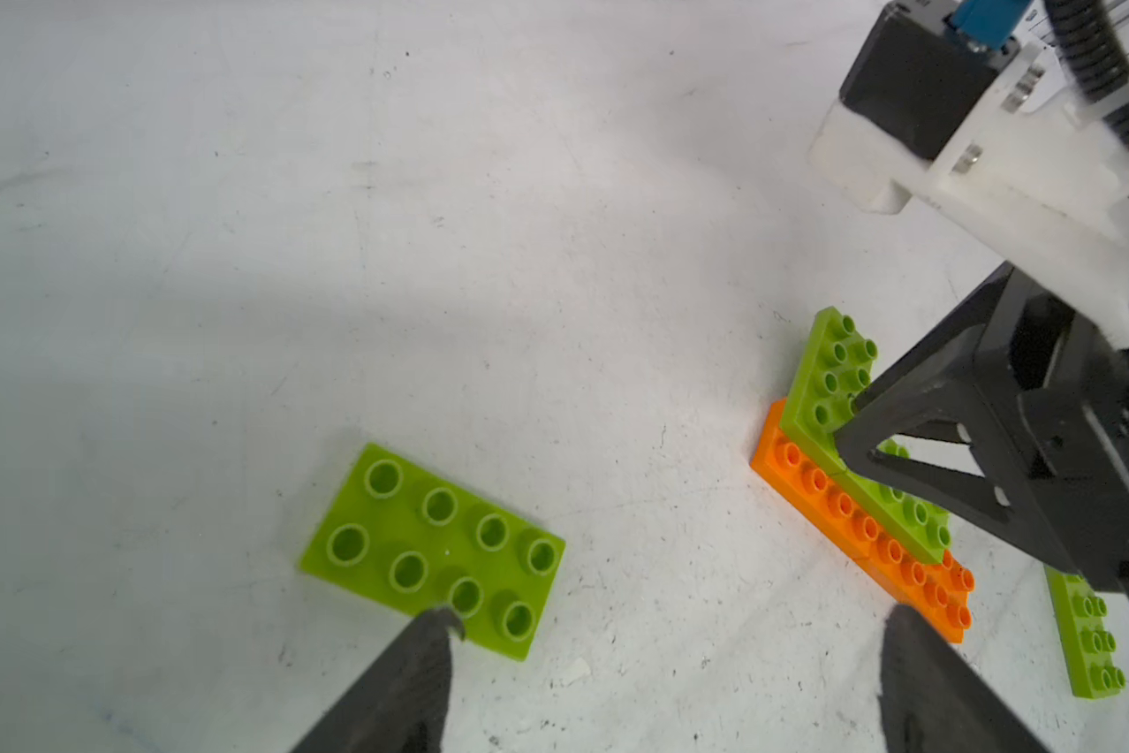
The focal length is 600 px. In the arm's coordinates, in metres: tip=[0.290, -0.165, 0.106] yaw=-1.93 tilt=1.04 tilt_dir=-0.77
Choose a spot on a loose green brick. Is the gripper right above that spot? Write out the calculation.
Loose green brick: pixel (434, 551)
Going straight down, the gripper lands at: (466, 616)
Gap right in the picture ~ -0.009 m
Gap up in the picture ~ 0.014 m
Picture right, in the arm's axes = (cos(yaw), sin(yaw)) = (cos(-1.93), sin(-1.93)) = (-0.352, -0.936)
Picture up, in the arm's axes = (-sin(yaw), cos(yaw)) = (0.936, -0.352)
Move = gap right * picture right + gap up * picture up = -0.009 * (-0.352, -0.936) + 0.014 * (0.936, -0.352) = (0.016, 0.003) m
New position = tip + move = (0.290, -0.165) + (0.016, 0.003) = (0.306, -0.162) m
Length of the move = sqrt(0.016**2 + 0.003**2) = 0.016 m
Lined up (within 0.02 m)? 0.016 < 0.02, so yes
